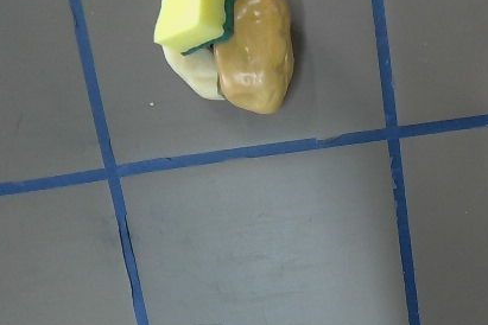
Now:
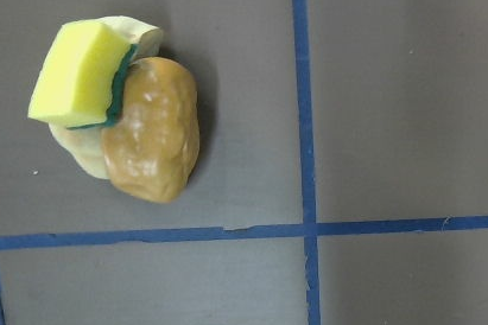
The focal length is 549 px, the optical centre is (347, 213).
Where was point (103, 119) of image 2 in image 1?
[221, 32]
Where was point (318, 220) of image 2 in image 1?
[399, 123]
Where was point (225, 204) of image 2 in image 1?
[316, 116]
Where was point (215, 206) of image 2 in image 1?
[308, 119]
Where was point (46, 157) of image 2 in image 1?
[161, 89]
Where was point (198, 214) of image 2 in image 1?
[294, 127]
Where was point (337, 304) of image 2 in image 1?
[422, 199]
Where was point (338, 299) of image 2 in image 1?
[423, 194]
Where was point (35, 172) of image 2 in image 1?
[151, 104]
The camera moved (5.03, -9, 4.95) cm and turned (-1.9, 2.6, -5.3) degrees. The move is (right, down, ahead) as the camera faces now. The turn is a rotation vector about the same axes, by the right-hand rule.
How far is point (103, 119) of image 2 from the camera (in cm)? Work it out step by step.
In image 1: (221, 32)
Lens distortion: small
Corrected for the turn = (221, 32) rotated by (1.9, -2.6, 5.3) degrees = (211, -3)
Shift in y = -3 − 119 = -122 px
Pixels from centre = -3 − 213 = -216 px
Depth = (focal length × move down − pixels from centre × move ahead) / shift = (549 × (-9) − (-216) × 4.95) / (-122) = (-4941 − (-1069.2)) / (-122) = -3871.8 / (-122) = 31.7 cm
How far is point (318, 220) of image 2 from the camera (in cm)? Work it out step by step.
In image 1: (399, 123)
Lens distortion: small
Corrected for the turn = (399, 123) rotated by (1.9, -2.6, 5.3) degrees = (383, 109)
Shift in y = 109 − 220 = -111 px
Pixels from centre = 109 − 213 = -104 px
Depth = (focal length × move down − pixels from centre × move ahead) / shift = (549 × (-9) − (-104) × 4.95) / (-111) = (-4941 − (-514.8)) / (-111) = -4426.2 / (-111) = 39.9 cm
